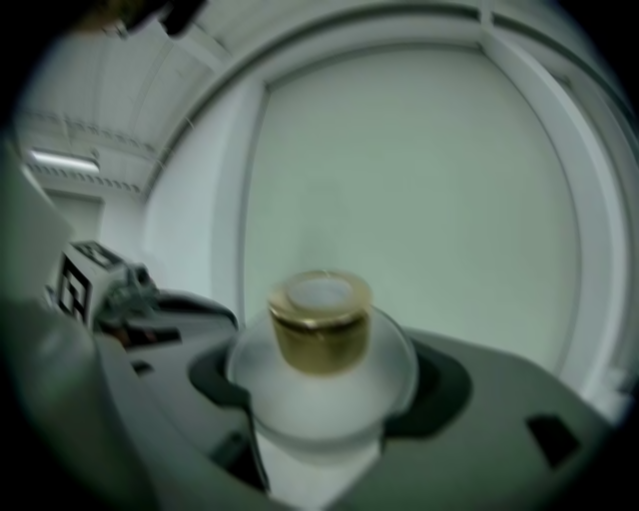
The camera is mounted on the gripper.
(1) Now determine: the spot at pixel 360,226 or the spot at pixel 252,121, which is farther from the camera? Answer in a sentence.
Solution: Out of the spot at pixel 360,226 and the spot at pixel 252,121, the one further from the camera is the spot at pixel 252,121.
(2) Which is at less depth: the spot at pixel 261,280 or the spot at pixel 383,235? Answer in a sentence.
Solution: Looking at the spot at pixel 261,280 and the spot at pixel 383,235, what sits nearer the lens is the spot at pixel 383,235.
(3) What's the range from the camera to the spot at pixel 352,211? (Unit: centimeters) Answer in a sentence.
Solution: Measured from the camera, the spot at pixel 352,211 is 45.6 cm away.
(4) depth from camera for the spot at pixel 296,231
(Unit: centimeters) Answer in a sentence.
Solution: Relative to the camera, the spot at pixel 296,231 sits at a depth of 53.2 cm.
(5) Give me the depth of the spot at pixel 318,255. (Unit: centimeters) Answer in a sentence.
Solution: The spot at pixel 318,255 sits 49.5 cm from the camera.
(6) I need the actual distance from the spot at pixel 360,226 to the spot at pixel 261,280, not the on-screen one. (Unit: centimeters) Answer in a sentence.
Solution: The 3D distance between the spot at pixel 360,226 and the spot at pixel 261,280 comes to 43.6 cm.
